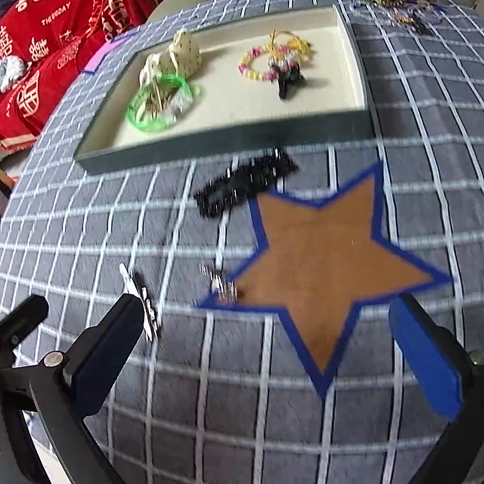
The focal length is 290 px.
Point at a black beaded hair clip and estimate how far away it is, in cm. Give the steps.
Position in the image: (255, 176)
Endpoints: (197, 206), (288, 156)
Apparent size = √((288 − 197)² + (206 − 156)²) = 104 px
Real size ≈ 8.1 cm
Depth = focal length × real size / apparent size = 290 × 8.1 / 104 = 22.6 cm
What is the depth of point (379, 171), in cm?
20.0
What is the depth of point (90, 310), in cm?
20.7
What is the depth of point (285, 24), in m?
0.315
